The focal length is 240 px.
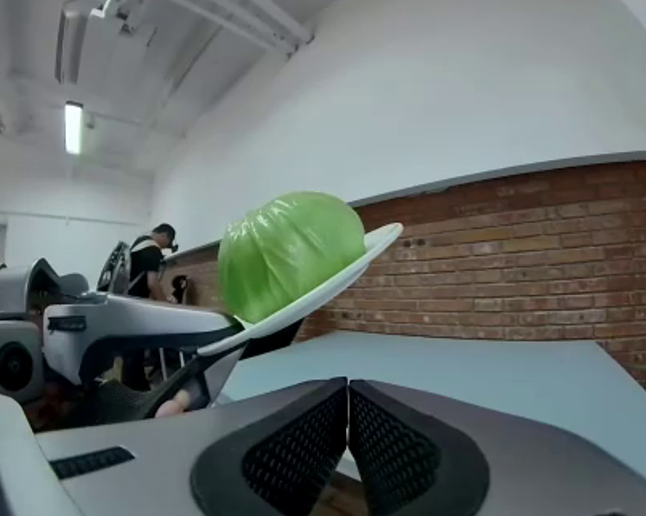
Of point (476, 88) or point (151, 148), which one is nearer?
point (476, 88)

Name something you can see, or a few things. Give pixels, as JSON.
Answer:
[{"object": "cabbage", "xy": [289, 252]}]

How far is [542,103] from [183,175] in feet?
10.465

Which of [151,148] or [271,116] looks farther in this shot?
[151,148]

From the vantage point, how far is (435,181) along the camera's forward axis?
83.7cm

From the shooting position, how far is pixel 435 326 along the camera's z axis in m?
0.937

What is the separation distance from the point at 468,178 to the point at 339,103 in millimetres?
786

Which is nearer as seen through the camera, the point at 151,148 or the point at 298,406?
the point at 298,406

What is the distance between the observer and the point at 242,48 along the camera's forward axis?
1.642 meters

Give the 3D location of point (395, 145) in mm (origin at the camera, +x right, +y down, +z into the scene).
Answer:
(299, -484, 940)

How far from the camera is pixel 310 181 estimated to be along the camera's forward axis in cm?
125.5

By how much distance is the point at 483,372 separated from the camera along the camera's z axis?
552mm

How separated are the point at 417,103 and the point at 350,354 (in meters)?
1.066

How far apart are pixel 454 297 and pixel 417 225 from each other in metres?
0.351

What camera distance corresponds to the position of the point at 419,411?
73 millimetres

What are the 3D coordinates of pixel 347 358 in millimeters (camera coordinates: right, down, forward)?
(82, 362, 830)

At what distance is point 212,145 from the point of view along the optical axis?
211.5 cm

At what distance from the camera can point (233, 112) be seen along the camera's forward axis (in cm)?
190.3
